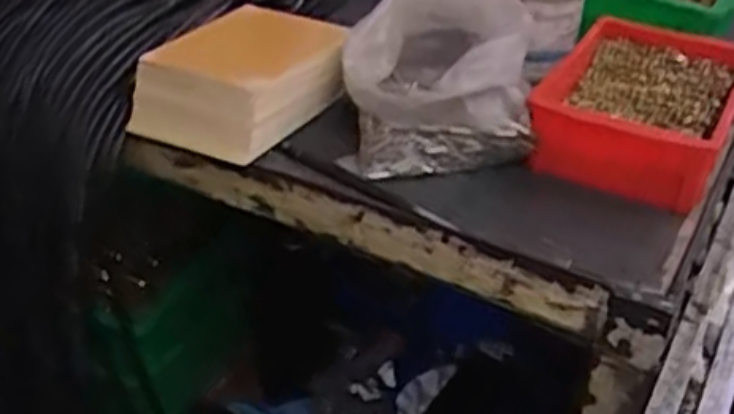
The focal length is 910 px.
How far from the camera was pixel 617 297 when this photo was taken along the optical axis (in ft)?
1.753

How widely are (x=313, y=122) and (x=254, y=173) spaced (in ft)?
0.212

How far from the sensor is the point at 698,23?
73.1 centimetres

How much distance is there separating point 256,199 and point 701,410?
0.322 meters

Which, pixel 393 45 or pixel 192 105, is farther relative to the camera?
pixel 393 45

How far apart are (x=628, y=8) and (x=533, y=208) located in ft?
0.905

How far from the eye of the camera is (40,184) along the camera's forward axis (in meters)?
0.676

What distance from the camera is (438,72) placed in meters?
0.705

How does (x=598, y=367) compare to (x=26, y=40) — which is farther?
(x=26, y=40)

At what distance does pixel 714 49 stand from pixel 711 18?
3.9cm

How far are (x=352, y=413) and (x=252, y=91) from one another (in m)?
0.435

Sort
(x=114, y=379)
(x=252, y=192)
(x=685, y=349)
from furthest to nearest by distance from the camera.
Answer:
(x=114, y=379) → (x=252, y=192) → (x=685, y=349)

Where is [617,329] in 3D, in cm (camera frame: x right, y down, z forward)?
(15.0, 7.3, 54.0)

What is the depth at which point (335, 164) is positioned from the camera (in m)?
0.641

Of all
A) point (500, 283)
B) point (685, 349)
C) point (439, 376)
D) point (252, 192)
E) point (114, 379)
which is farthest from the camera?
point (439, 376)

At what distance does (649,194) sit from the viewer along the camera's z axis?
61.4 cm

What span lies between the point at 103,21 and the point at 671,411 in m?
0.497

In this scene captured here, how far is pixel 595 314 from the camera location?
1.798 ft

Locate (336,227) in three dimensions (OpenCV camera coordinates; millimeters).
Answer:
(-20, 14, 614)

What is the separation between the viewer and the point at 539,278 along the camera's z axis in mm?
560

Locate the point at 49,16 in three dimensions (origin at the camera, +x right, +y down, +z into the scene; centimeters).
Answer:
(-24.3, -14.6, 71.0)

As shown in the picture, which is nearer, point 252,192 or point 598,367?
point 598,367

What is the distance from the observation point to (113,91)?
2.213ft
